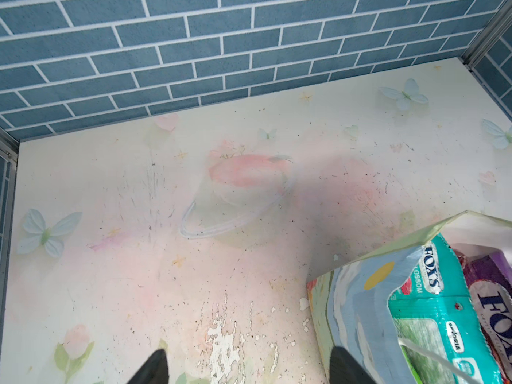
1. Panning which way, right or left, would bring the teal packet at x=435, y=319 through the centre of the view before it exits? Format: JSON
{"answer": "right"}
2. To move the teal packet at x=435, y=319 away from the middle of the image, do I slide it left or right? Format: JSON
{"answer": "right"}
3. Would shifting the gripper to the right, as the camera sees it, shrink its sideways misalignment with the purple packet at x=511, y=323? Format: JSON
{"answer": "yes"}
